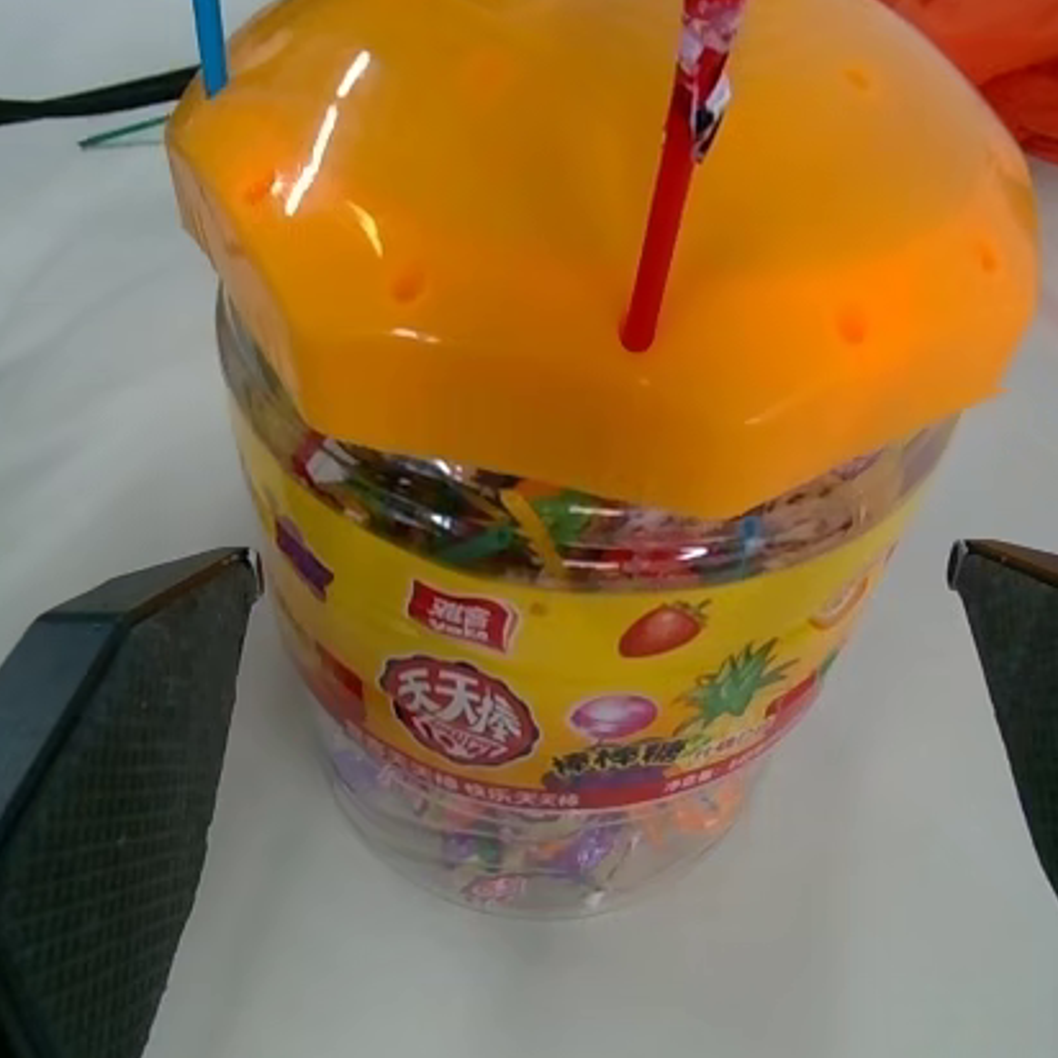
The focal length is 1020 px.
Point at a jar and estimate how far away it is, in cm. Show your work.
Location: (607, 643)
Edge pixels: (247, 480), (1037, 296)
Size in pixels = √((1037 − 247)² + (480 − 296)²) = 811 px
Actual size ≈ 13.8 cm
Distance = focal length × actual size / size in pixels = 1020 × 13.8 / 811 = 17.4 cm
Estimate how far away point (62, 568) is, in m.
0.34
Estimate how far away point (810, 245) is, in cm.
13.3
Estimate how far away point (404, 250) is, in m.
0.13
